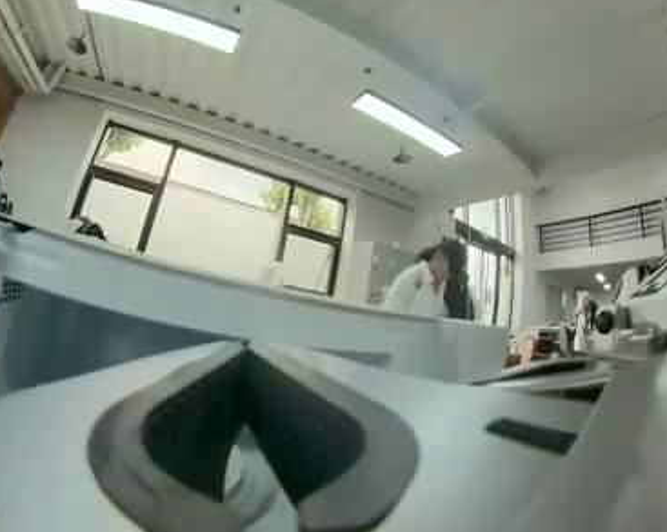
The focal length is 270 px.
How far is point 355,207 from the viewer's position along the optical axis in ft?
12.61

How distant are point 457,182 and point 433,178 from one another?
354 millimetres

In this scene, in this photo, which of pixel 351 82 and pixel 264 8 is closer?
pixel 264 8

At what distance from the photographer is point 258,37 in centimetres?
155.5

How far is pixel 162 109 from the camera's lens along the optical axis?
86.89 inches

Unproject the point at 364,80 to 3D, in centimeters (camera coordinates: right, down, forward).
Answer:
(34.9, -152.0, 204.7)

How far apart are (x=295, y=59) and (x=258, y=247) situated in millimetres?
2145

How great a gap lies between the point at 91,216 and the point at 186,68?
1865 mm

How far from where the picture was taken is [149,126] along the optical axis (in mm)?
2293

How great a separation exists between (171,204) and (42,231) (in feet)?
10.05

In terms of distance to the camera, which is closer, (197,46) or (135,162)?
(197,46)

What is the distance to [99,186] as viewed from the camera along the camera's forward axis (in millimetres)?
2091

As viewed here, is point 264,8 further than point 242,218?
No

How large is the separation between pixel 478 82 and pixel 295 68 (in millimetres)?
1527

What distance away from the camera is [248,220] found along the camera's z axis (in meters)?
3.16

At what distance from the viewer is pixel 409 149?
3.12 m

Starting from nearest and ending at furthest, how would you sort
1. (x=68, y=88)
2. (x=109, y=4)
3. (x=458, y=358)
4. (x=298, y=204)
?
(x=458, y=358) → (x=109, y=4) → (x=68, y=88) → (x=298, y=204)

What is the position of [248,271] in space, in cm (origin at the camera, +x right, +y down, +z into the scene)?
(-99.7, 8.5, 318.2)

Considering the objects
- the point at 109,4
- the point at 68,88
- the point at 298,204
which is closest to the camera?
the point at 109,4

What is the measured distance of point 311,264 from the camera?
369.5 cm

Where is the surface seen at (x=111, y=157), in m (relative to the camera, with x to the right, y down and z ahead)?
(-2.365, -1.140, 2.150)

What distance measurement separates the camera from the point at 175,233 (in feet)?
8.70

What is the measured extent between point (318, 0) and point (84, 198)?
113.42 inches
